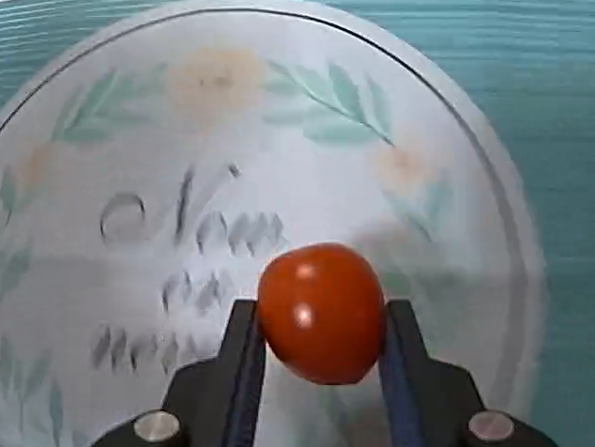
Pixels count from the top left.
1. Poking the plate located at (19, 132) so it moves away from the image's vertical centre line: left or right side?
right
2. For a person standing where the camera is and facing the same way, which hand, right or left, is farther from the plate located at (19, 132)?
right
